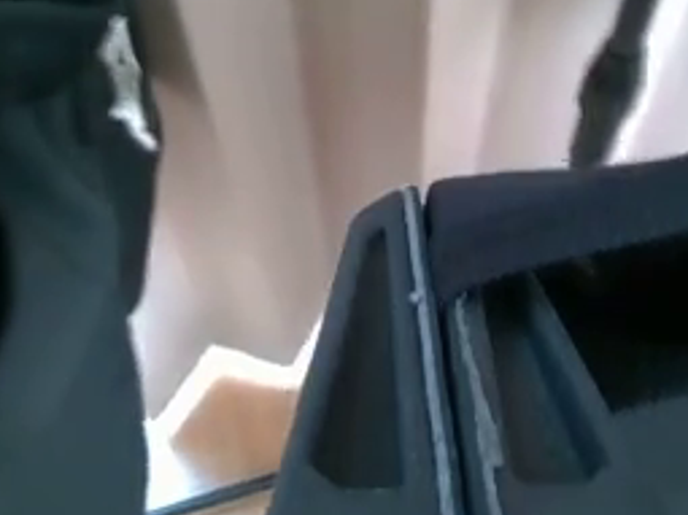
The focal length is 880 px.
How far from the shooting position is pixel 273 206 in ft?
3.145

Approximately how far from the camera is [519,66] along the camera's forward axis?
0.796 m

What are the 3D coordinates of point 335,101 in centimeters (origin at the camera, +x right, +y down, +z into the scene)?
(-0.7, -14.5, 81.1)

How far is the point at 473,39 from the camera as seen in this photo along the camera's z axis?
30.53 inches

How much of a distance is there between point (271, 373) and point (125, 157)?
841 mm

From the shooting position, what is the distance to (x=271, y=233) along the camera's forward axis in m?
1.010

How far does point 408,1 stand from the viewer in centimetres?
73.2

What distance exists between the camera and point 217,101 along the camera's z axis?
79.8 cm

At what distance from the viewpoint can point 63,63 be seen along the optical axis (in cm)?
31.8

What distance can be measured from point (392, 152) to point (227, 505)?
583 millimetres

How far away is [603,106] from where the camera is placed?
20.27 inches

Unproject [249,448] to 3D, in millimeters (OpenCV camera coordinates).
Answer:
(-134, 274, 1249)

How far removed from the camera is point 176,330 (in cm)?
117.4

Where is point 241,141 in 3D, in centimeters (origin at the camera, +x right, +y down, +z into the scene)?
(-10.0, -11.3, 85.7)
